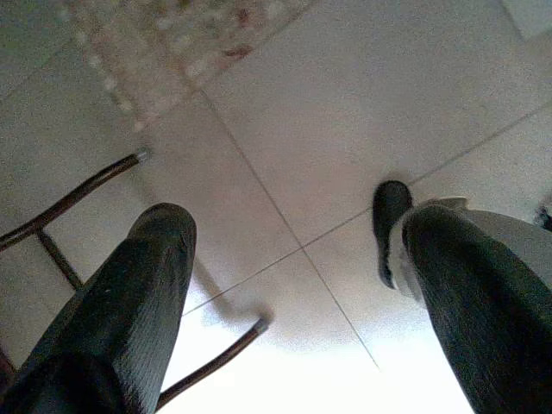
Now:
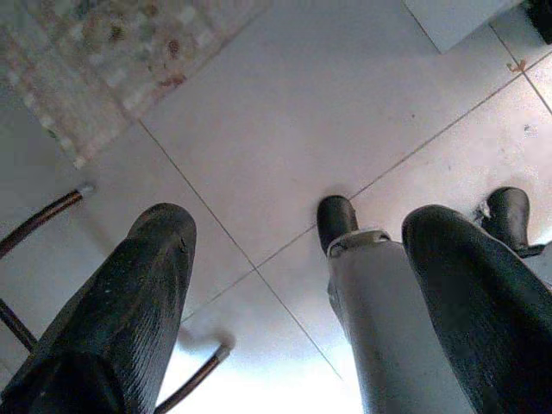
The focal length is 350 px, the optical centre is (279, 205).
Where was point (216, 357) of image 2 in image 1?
[254, 330]
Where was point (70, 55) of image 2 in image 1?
[138, 18]
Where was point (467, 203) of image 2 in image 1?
[530, 200]
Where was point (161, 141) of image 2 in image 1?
[221, 112]
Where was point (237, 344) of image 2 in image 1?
[276, 319]
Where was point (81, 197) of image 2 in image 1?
[137, 162]
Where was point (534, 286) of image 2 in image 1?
on the gripper
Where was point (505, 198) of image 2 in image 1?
out of view
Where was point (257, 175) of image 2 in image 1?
[314, 154]
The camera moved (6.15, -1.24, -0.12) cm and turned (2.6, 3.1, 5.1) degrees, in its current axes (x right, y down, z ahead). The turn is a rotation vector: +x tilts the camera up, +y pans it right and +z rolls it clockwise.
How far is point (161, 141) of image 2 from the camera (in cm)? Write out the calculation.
Same point in image 1: (221, 112)
Lens distortion: small
Corrected for the turn = (221, 112) rotated by (-2.6, -3.1, -5.1) degrees = (195, 134)
Disparity in x = 195 − 161 = 34 px
Pixels from centre = 195 − 279 = -84 px
Depth = (focal length × move right − pixels from centre × move ahead) ÷ disparity = (350 × 6.15 − (-84) × (-0.12)) ÷ 34 = (2152.5 − 10.08) ÷ 34 = 2142.42 ÷ 34 = 63.0 cm
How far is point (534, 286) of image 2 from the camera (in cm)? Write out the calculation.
Same point in image 1: it moves with the camera, so can't triangulate
Depth ≈ 6.3 cm
